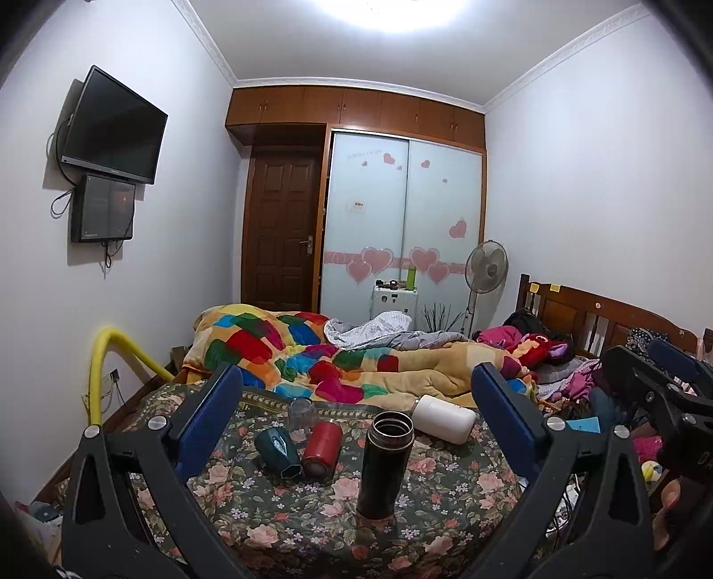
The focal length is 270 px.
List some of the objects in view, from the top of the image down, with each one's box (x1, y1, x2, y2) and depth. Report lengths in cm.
brown wooden door: [303, 86, 344, 123], 213.5 cm
brown wooden door: [262, 86, 304, 123], 210.7 cm
brown wooden door: [226, 87, 266, 126], 207.6 cm
brown wooden door: [340, 89, 382, 127], 216.4 cm
brown wooden door: [379, 93, 419, 134], 219.0 cm
brown wooden door: [418, 99, 455, 141], 221.9 cm
brown wooden door: [454, 107, 485, 149], 225.1 cm
brown wooden door: [242, 153, 318, 311], 289.8 cm
electric standing fan: [461, 240, 508, 337], 195.2 cm
colorful patchwork blanket: [184, 304, 534, 411], 110.7 cm
white bottle: [411, 395, 476, 444], 49.7 cm
clear glass cup: [287, 397, 318, 442], 50.4 cm
black thermos bottle: [356, 411, 414, 520], 29.0 cm
red cup: [302, 421, 343, 478], 41.4 cm
dark green cup: [254, 427, 302, 479], 41.5 cm

